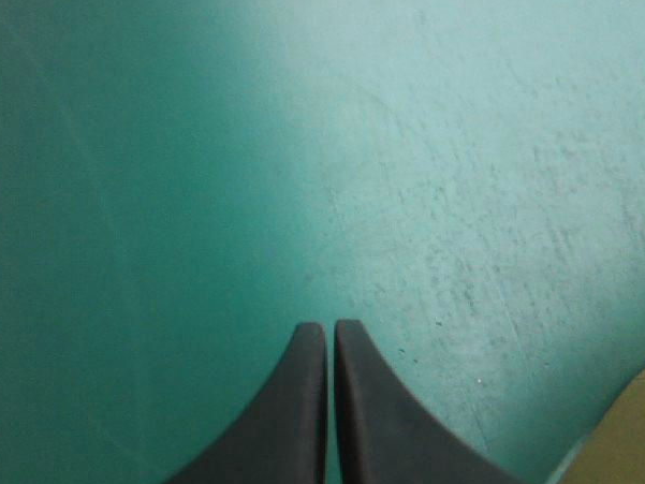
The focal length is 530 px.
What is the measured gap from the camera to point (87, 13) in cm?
42.2

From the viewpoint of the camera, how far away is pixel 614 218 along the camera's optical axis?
1.165 feet

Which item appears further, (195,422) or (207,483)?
(195,422)

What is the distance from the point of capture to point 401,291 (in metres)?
0.355

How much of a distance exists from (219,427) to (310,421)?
287 millimetres

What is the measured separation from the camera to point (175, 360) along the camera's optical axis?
355 mm

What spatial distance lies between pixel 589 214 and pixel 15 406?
0.400 metres

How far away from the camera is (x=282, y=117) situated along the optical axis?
38.9 centimetres

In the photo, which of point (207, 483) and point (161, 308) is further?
point (161, 308)

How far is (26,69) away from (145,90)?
0.099 m

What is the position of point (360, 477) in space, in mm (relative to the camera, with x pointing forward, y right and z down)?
(69, 5, 30)

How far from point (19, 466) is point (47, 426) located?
0.029 metres

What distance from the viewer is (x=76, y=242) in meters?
0.379

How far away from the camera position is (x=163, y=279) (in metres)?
0.368

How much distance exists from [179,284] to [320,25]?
0.222m

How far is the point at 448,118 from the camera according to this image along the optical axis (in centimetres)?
37.9

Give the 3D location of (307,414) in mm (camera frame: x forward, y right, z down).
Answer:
(81, -2, 26)

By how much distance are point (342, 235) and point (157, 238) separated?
0.131m

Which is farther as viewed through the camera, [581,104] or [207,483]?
[581,104]

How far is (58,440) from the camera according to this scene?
13.78 inches

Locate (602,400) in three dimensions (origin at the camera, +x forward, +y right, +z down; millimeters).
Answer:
(332, 171, 97)
